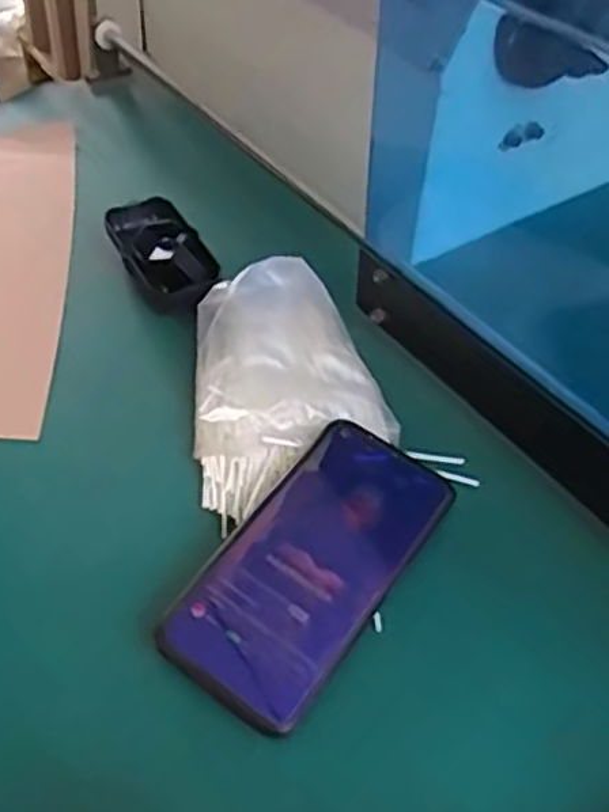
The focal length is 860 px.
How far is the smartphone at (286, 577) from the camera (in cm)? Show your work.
Opposite edges: (390, 445), (212, 696)
Real span across the view ≈ 15.2 cm
Span in pixels = √((390 - 212)² + (696 - 445)²) = 308 px
Distance from the camera = focal length × real span / span in pixels = 860 × 15.2 / 308 = 42.4 cm
